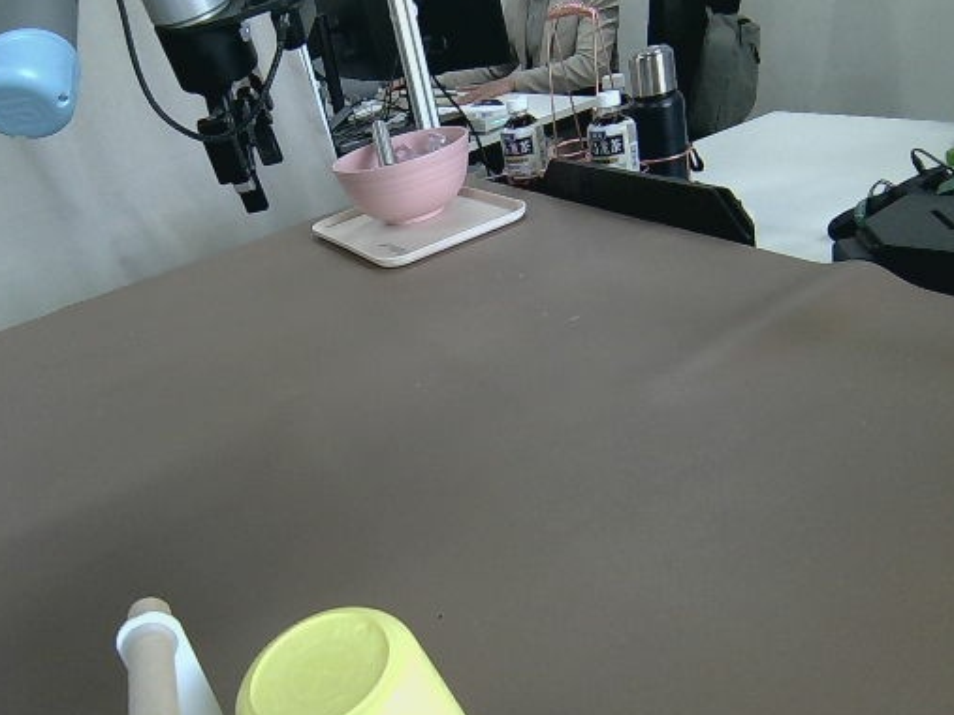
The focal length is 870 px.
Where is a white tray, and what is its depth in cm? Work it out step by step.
Pixel: (477, 213)
Opposite edges: (338, 244), (523, 211)
Size in the image = sqrt((523 - 338)^2 + (244 - 211)^2) = 188 px
Physical size ≈ 26.4 cm
Depth = focal length * physical size / size in the image = 870 * 26.4 / 188 = 122.2 cm
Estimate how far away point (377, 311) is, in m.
0.973
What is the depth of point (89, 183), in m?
1.850
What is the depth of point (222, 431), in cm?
79.6
